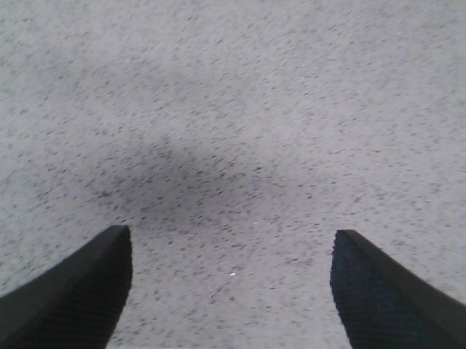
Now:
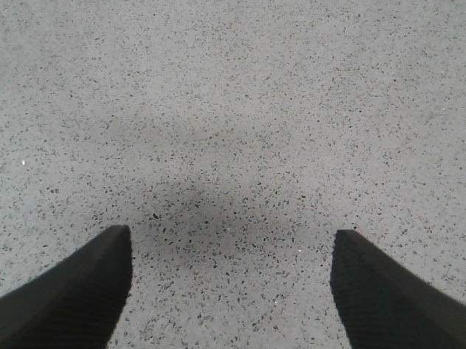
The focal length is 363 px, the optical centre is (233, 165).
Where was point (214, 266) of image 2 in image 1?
[168, 243]
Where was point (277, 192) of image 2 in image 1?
[232, 165]
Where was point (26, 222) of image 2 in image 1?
out of view
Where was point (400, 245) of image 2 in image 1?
[352, 214]
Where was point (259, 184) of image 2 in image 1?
[214, 157]
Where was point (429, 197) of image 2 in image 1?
[382, 165]
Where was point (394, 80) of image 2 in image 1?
[353, 42]
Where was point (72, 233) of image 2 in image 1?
[14, 215]
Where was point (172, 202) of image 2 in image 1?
[122, 179]
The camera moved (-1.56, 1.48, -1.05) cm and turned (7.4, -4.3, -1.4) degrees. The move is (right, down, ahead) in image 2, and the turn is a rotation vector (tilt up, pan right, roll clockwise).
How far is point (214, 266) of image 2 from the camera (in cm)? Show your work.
In image 1: (168, 243)
Lens distortion: small
Corrected for the turn = (168, 243) rotated by (-7.4, 4.3, 1.4) degrees = (191, 291)
Parallax in y = 291 - 266 = 25 px
Pixels from centre = 291 - 165 = 126 px
Depth = (focal length * move down - pixels from centre * move ahead) / parallax = (363 * 1.48 - 126 * (-1.05)) / 25 = (537.24 - (-132.3)) / 25 = 669.54 / 25 = 26.8 cm
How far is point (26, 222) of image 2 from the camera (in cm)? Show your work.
In image 1: out of view, so can't triangulate
Estimated depth ≈ 28.2 cm
